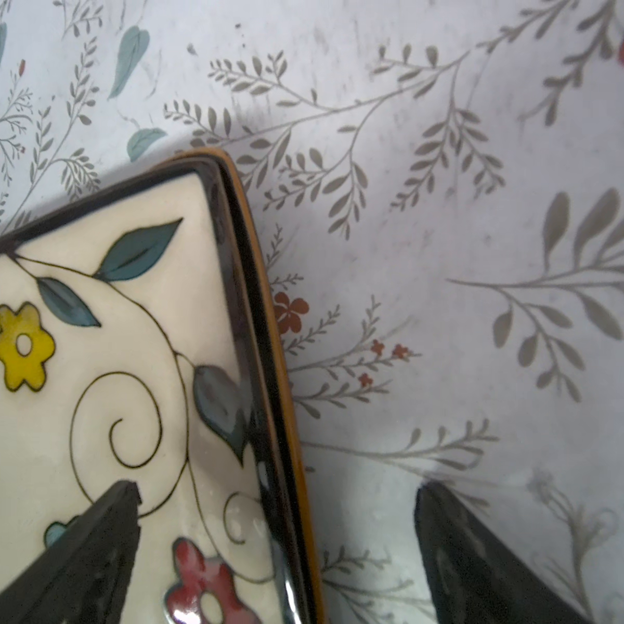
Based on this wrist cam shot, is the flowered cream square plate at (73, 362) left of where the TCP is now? Yes.
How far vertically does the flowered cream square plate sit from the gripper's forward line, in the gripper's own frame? Up: 1.3 cm.
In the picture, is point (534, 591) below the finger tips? Yes.
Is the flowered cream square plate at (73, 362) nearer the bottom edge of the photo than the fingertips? No.
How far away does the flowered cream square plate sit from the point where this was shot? Around 12.6 cm.
